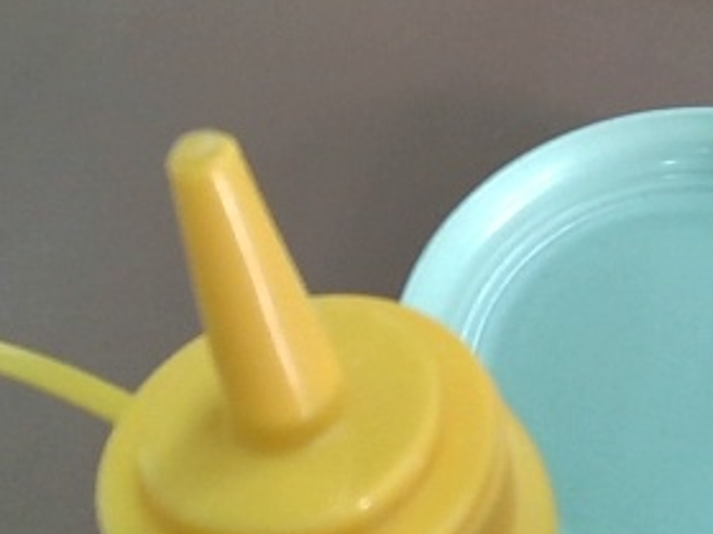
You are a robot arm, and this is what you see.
how far away is point (543,88) from the camera in this shot
A. 86.1 centimeters B. 42.5 centimeters
B
How far is point (543,435) beyond point (264,348) as seen from the camera?
A. 10.6 centimeters B. 22.4 centimeters
B
Verify: point (152,134) has smaller depth from the camera than point (420,473).
A. Yes B. No
B
What's the depth to point (410,24)?
A. 47.6 centimeters B. 18.1 centimeters C. 29.4 centimeters
A
Distance, point (543,435) to point (264,348)?
A. 7.8 centimeters B. 13.6 centimeters C. 23.9 centimeters
C
Point (374,60) — depth?
A. 46.7 centimeters B. 97.9 centimeters C. 205.3 centimeters
A
